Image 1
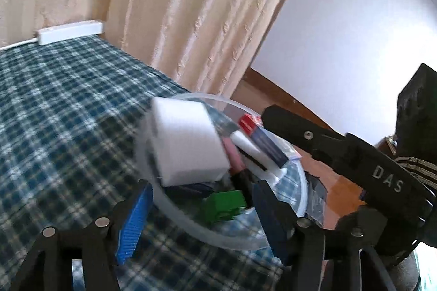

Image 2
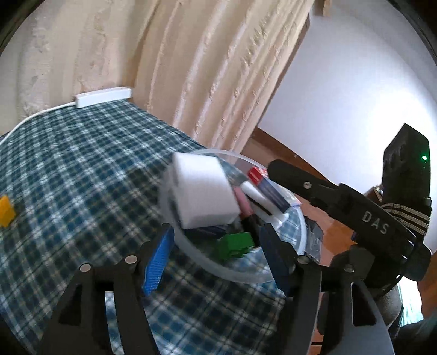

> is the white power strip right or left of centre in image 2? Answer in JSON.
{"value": "left"}
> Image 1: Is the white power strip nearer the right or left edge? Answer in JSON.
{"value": "left"}
